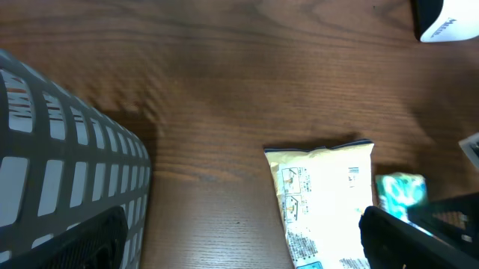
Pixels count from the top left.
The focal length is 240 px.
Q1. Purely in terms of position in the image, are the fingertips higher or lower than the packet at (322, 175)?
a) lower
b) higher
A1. a)

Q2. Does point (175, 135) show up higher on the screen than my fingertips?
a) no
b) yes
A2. b)

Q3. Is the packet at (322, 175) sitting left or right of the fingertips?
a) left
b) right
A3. b)

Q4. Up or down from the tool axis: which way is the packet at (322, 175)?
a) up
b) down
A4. b)

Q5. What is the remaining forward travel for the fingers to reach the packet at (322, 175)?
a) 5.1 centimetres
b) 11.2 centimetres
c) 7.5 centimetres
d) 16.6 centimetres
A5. d)

